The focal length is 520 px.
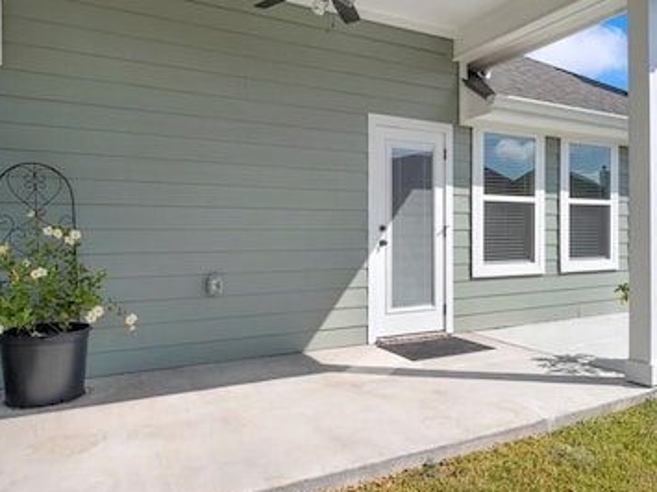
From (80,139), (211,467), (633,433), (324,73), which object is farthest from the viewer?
(324,73)

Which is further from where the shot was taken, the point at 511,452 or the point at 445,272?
the point at 445,272

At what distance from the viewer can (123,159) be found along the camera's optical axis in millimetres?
3835

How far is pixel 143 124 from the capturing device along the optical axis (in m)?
3.88

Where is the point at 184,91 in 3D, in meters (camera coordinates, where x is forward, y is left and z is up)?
(3.99, 1.10, 1.20)

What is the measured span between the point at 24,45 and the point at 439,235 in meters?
3.73

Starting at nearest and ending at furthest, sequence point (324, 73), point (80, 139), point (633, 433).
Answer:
point (633, 433), point (80, 139), point (324, 73)

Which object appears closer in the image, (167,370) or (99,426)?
(99,426)

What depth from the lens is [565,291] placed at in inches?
237

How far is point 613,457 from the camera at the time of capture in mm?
2645

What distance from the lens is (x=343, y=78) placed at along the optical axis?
15.0 feet

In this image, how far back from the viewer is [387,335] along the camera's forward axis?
492cm

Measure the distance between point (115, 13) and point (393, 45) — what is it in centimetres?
237

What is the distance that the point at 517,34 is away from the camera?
4.42 m

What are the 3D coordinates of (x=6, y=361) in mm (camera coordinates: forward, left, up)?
(3242, 1891, -672)

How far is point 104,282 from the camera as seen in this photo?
382 cm

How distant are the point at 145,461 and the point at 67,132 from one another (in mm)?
2324

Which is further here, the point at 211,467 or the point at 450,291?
the point at 450,291

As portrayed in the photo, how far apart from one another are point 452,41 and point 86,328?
412 centimetres

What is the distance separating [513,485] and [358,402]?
43.8 inches

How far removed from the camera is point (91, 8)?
3.69m

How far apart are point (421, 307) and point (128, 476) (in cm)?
326

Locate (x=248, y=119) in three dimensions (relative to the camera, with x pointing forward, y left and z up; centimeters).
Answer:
(422, 64, 104)
